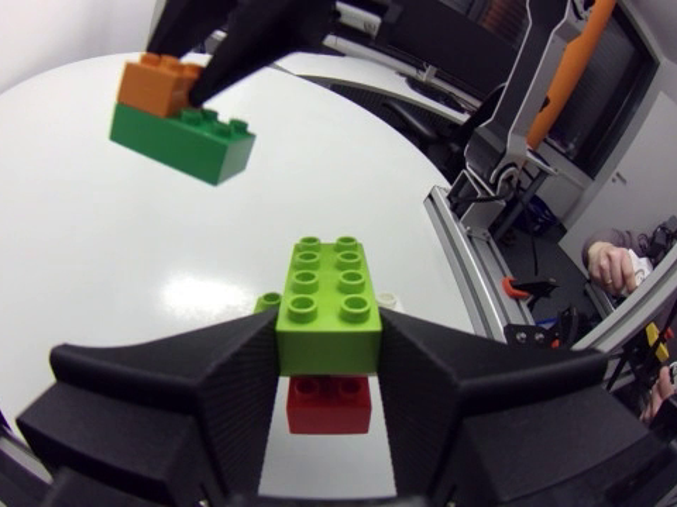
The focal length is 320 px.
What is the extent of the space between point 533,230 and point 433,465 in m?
2.994

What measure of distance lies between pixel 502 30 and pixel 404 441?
10.017 feet

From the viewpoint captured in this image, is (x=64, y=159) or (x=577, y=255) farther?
(x=577, y=255)

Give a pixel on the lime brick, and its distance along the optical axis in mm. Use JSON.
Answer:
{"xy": [330, 288], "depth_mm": 115}

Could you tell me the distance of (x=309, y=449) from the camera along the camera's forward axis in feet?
0.667

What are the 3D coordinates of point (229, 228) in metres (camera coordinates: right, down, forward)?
(-0.115, -0.025, 0.323)

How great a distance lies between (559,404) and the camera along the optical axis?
0.037m

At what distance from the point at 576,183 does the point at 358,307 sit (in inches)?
146.96

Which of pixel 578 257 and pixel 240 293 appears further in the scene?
pixel 578 257

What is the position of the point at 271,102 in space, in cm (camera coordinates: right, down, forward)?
(-13.9, -31.5, 60.7)

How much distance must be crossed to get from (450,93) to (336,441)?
2195 mm

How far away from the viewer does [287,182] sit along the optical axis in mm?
420

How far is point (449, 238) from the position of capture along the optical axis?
0.447 meters

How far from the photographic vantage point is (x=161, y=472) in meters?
0.028

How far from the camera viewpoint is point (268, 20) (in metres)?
0.110

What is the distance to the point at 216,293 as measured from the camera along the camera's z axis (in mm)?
266

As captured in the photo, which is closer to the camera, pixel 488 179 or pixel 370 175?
pixel 488 179

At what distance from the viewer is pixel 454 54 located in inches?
59.82
